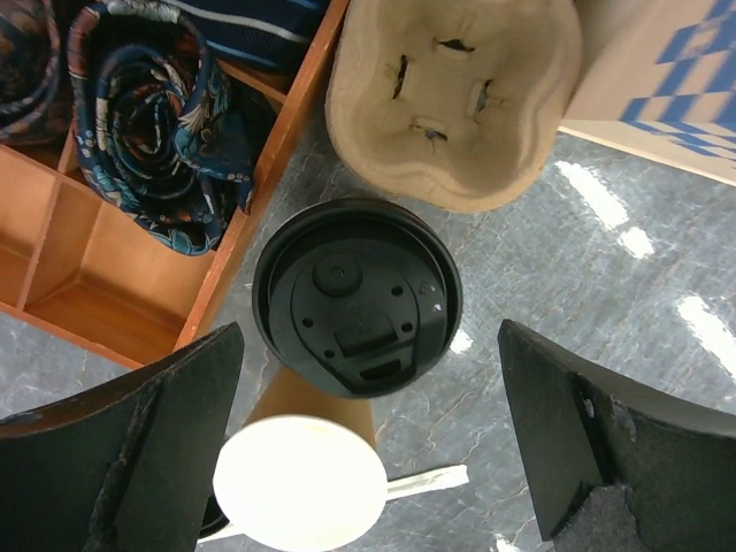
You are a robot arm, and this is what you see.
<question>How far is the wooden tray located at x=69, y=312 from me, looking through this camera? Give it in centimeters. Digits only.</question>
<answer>26.0</answer>
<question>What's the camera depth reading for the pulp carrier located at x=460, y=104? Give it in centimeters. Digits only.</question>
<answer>23.9</answer>
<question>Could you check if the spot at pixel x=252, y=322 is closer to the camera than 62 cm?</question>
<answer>yes</answer>
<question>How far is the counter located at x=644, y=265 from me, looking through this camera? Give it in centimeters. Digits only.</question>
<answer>27.9</answer>
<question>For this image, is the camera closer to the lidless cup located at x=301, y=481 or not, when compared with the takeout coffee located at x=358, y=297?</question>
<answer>no</answer>
